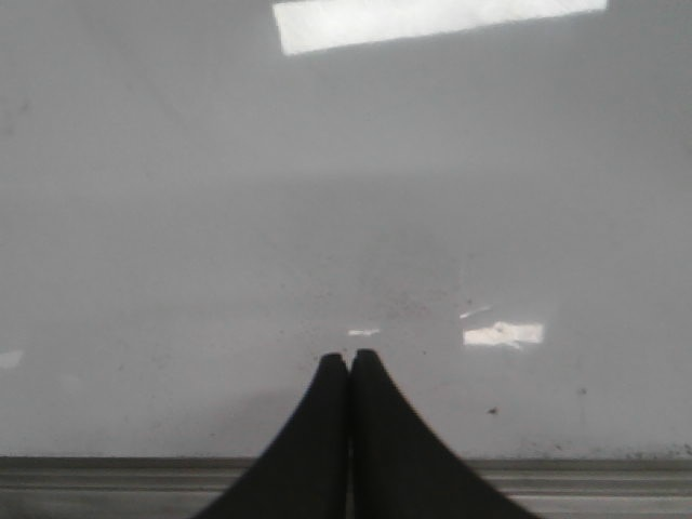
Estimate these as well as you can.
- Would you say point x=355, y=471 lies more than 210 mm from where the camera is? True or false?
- False
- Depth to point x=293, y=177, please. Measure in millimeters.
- About 157 mm
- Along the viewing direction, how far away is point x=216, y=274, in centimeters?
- About 16 cm
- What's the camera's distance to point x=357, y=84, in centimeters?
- About 16 cm
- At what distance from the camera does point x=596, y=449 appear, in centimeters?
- About 14 cm
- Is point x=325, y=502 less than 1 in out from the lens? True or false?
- False
